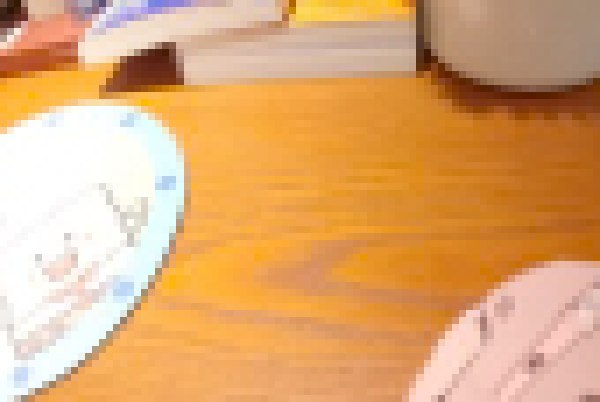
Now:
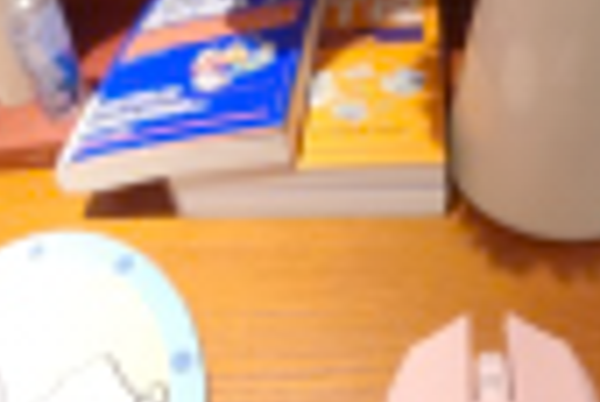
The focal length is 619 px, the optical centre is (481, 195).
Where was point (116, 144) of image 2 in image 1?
[133, 16]
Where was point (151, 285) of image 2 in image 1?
[150, 132]
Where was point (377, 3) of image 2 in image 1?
out of view
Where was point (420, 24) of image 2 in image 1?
out of view
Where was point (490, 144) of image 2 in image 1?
out of view
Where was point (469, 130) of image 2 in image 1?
out of view
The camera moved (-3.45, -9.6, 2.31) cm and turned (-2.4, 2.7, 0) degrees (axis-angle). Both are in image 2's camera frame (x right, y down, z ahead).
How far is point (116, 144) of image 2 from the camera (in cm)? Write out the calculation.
Same point in image 1: (133, 16)
Lens distortion: too large to triangulate
Depth by eye ≈ 28.7 cm
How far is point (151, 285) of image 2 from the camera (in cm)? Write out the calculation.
Same point in image 1: (150, 132)
Lens distortion: too large to triangulate
Depth by eye ≈ 28.5 cm
